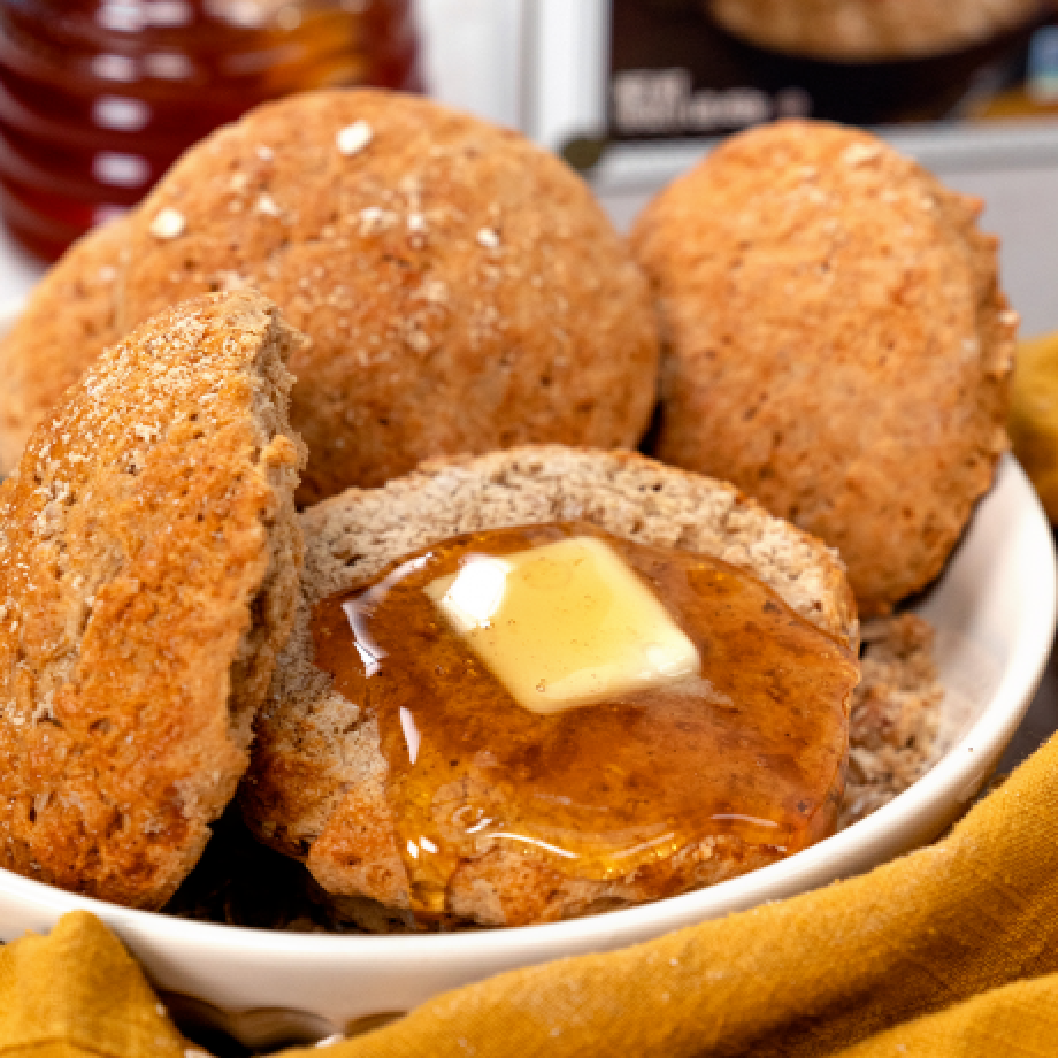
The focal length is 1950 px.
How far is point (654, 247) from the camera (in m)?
0.285
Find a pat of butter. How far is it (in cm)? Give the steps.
Pixel: (564, 624)
Edge pixels: (424, 589), (700, 661)
Span in the image = sqrt((700 - 424)^2 + (661 - 589)^2) = 285 px
Actual span ≈ 3.2 cm
Depth = focal length * actual span / span in the image = 1950 * 3.2 / 285 = 21.9 cm
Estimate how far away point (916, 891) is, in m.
0.200
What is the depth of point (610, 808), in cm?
20.1
